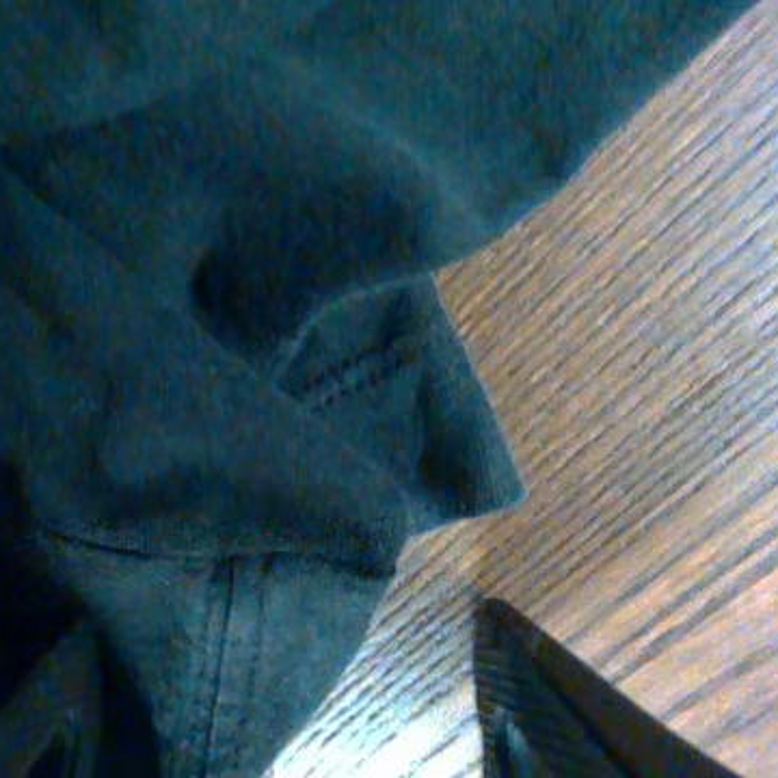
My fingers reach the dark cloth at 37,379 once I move 28 mm to the left, 38 mm up and 2 mm forward.
